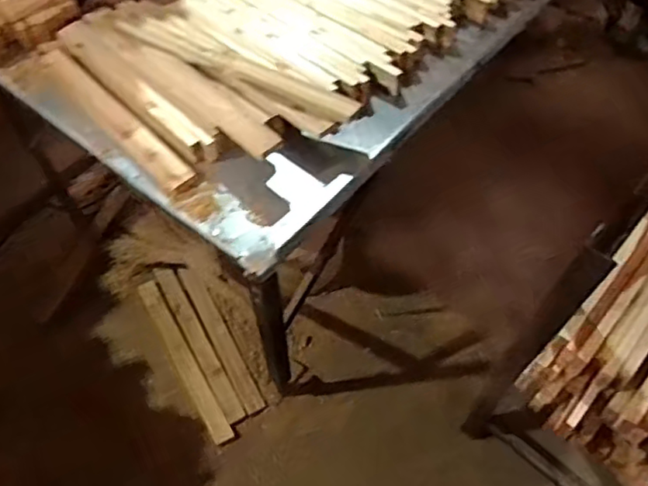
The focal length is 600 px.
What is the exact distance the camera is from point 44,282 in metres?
1.457

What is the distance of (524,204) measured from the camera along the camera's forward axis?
1674mm

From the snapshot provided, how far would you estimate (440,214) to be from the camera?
5.977 ft

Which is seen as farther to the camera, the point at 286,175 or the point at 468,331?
the point at 468,331

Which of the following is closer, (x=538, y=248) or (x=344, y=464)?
(x=344, y=464)

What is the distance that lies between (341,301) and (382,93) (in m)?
0.647

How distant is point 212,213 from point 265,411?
0.641 m

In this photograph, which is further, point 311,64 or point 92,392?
point 92,392

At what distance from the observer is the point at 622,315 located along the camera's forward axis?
0.961 metres

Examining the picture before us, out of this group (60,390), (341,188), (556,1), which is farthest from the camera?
(556,1)

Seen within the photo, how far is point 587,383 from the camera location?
935 mm

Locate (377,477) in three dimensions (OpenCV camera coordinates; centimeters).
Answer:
(12.1, 53.7, 139.1)

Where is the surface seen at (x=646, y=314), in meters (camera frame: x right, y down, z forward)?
(0.497, 0.111, 0.969)

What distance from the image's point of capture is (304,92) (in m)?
1.125

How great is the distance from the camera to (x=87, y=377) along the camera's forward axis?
143.2 cm

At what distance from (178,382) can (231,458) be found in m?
0.236

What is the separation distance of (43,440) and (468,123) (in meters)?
1.329

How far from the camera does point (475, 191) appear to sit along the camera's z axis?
5.683 ft

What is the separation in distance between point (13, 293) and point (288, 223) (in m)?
0.790

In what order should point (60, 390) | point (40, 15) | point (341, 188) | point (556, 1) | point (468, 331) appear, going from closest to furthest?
point (341, 188), point (40, 15), point (60, 390), point (468, 331), point (556, 1)

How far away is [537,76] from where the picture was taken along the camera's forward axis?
2166 millimetres

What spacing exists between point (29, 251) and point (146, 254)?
0.310 m

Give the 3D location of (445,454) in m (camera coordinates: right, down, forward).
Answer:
(0.278, 0.485, 1.407)
